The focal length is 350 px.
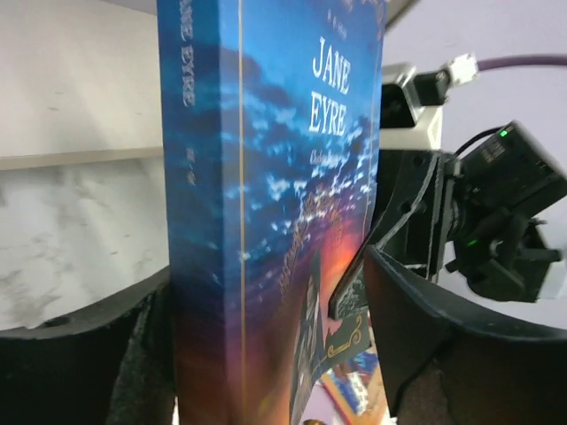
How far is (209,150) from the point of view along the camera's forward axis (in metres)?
0.085

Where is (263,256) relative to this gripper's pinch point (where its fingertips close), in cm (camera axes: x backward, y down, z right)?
(4.2, -0.5, -0.6)

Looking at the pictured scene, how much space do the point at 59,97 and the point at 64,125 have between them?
0.098 feet

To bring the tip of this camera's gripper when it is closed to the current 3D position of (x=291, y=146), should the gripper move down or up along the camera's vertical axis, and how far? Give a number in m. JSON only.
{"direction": "up", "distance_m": 0.041}

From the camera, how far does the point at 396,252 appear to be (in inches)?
8.98

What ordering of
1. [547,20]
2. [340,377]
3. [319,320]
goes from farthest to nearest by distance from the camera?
[547,20]
[340,377]
[319,320]

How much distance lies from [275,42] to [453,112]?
727 millimetres

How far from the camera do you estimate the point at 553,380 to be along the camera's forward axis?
0.048 m

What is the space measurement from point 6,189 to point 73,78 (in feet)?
0.369

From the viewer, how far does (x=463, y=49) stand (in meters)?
0.677

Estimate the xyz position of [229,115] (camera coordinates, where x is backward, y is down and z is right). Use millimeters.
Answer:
(-85, -24, -14)

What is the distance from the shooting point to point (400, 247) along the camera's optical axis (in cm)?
23.1

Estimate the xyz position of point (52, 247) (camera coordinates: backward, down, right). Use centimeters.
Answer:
(-29.0, 2.9, -19.9)

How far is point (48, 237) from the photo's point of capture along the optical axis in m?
0.292

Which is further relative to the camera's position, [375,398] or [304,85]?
[375,398]

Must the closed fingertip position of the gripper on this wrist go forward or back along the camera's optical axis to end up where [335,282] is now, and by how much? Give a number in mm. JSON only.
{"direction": "forward", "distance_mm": 42}

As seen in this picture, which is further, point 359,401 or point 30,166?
point 359,401

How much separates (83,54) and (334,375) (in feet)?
1.433

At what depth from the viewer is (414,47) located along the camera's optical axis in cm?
72.8

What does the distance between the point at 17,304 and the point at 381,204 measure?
27.7 centimetres

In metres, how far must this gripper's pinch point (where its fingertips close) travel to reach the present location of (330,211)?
0.035

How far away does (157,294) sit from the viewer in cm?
9.4

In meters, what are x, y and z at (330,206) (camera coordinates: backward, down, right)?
(-0.166, -0.003, 0.020)

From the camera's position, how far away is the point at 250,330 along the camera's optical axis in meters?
0.105

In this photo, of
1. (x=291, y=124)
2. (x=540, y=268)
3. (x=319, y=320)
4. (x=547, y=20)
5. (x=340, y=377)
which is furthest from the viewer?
(x=547, y=20)

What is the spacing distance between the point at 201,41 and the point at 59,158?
24.8 cm

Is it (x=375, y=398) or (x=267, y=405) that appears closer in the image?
(x=267, y=405)
